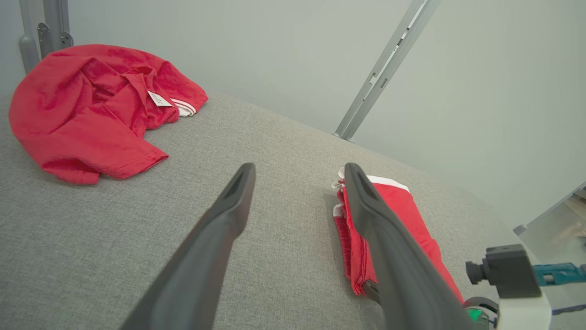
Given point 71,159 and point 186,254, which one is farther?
point 71,159

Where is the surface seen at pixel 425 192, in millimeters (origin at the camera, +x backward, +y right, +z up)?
(-484, 294, -77)

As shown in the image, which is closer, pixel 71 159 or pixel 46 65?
pixel 71 159

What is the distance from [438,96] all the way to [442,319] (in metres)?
0.918

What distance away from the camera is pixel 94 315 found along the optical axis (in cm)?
15.6

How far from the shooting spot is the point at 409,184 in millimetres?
485

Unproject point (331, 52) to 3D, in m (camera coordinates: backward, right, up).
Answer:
(-0.718, 0.128, 0.341)

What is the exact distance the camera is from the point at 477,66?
71.9cm

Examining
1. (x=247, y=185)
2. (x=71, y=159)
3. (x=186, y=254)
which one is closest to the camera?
(x=186, y=254)

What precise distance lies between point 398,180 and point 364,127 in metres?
0.439

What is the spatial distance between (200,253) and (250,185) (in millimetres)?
34

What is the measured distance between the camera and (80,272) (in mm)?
167

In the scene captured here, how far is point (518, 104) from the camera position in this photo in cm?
76.2

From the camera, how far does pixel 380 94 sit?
802mm

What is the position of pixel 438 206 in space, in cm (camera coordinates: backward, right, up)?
(-45.6, 30.4, -10.3)

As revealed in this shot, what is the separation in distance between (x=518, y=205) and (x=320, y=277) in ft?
4.058

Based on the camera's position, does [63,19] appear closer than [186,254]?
No

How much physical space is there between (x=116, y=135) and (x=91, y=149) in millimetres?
33

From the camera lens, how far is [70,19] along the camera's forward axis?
0.659 metres

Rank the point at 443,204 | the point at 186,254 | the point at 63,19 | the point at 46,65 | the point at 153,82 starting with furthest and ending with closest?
1. the point at 63,19
2. the point at 443,204
3. the point at 153,82
4. the point at 46,65
5. the point at 186,254

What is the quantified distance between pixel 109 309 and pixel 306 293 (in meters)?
0.166

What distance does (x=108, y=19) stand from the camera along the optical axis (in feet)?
2.171

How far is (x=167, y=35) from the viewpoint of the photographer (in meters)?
0.693
